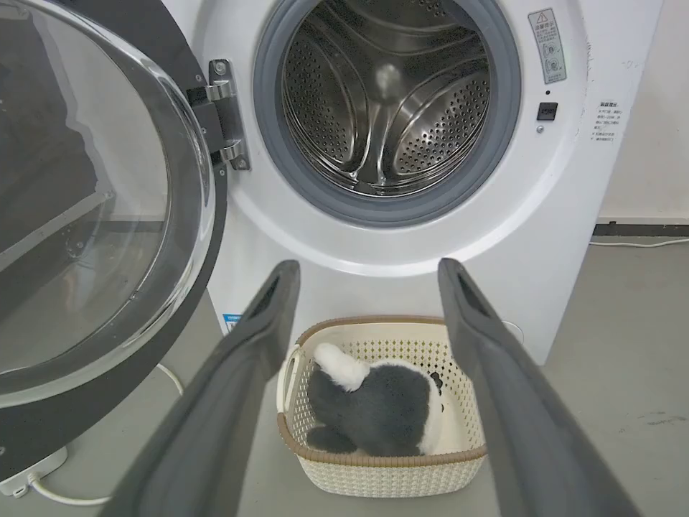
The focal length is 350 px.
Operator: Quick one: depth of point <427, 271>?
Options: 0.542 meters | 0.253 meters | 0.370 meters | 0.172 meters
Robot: 0.542 meters
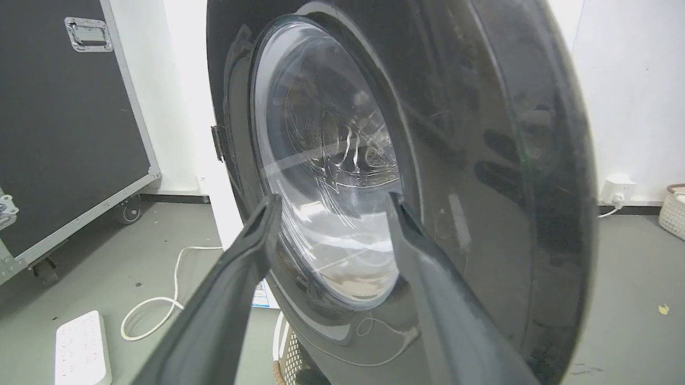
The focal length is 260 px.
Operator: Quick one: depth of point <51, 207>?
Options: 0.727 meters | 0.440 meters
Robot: 0.727 meters
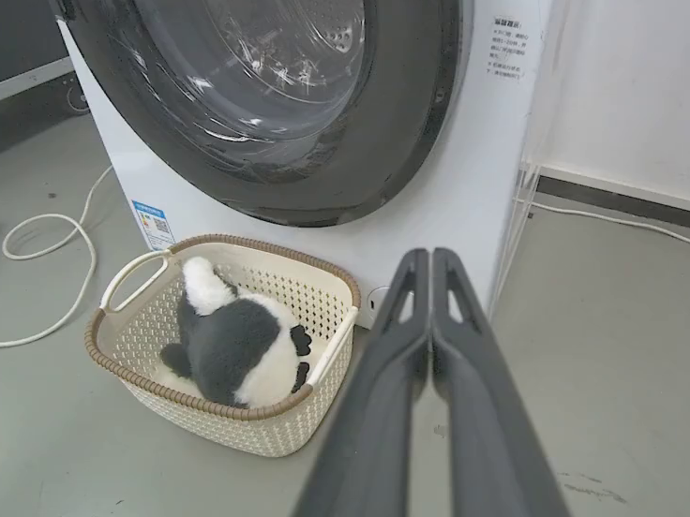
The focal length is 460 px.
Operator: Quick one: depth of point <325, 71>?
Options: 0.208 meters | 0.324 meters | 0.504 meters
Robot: 0.504 meters
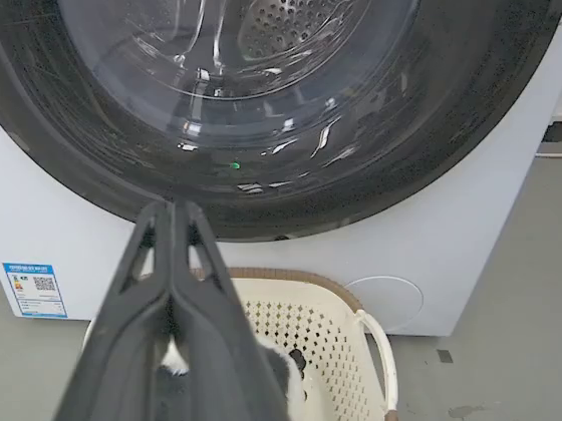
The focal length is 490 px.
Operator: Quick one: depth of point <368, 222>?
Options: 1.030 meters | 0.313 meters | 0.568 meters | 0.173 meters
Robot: 0.568 meters
